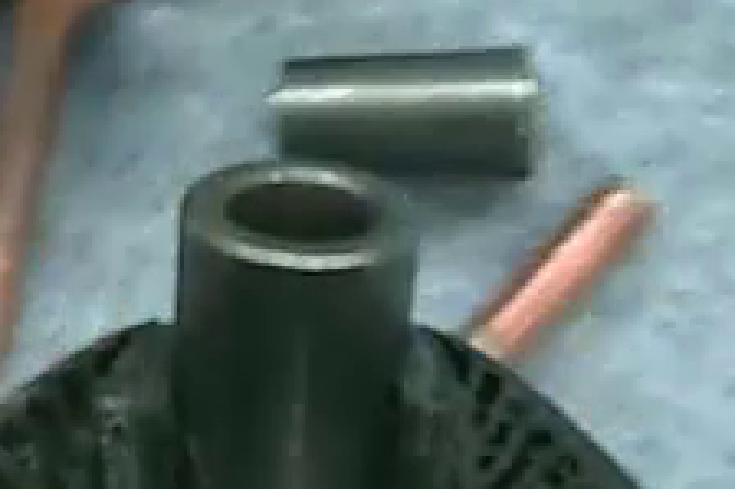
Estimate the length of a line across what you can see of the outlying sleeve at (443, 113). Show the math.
Physical size ≈ 3.6 cm
Edges: (273, 113), (539, 113)
Apparent size = 539 - 273 = 266 px
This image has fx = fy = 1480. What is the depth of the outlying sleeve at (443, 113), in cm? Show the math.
Depth = focal length * physical size / apparent size = 1480 * 3.6 / 266 = 20.0 cm
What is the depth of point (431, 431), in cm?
11.2
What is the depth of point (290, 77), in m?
0.202
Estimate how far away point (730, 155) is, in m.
0.201
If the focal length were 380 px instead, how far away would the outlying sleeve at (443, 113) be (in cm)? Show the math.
Depth = focal length * physical size / apparent size = 380 * 3.6 / 266 = 5.1 cm
